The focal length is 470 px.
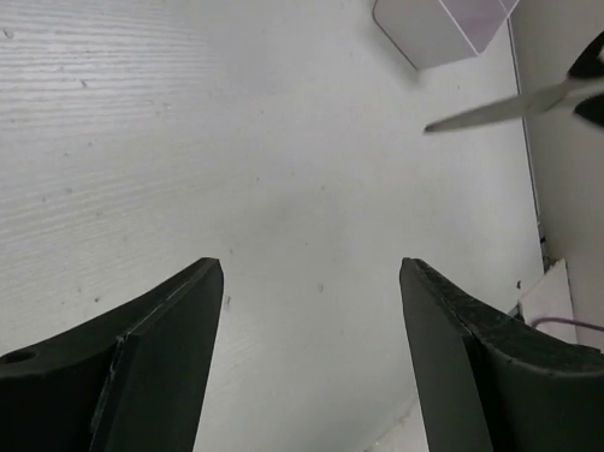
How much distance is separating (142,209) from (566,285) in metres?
0.731

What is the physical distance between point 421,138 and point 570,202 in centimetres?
38.7

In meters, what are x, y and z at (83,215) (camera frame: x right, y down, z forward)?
(-0.122, -0.006, 0.270)

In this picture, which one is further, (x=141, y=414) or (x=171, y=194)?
(x=171, y=194)

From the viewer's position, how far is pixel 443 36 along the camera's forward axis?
43.6 centimetres

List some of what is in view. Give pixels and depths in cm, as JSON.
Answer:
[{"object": "scissors", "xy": [519, 107], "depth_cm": 28.9}]

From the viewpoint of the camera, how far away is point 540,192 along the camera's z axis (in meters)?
0.761

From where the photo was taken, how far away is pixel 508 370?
6.0 cm

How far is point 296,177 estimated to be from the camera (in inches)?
14.85

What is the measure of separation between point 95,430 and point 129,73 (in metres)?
0.261

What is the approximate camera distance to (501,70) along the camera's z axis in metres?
0.639

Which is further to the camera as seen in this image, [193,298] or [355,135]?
[355,135]

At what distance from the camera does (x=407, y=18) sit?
0.431 metres

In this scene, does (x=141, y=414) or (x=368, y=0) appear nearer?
(x=141, y=414)

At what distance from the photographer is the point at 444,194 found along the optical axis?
0.526 metres

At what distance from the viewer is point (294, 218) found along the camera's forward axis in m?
0.374

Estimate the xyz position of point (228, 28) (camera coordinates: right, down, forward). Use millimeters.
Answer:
(-53, -142, 337)

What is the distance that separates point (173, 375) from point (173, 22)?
269mm
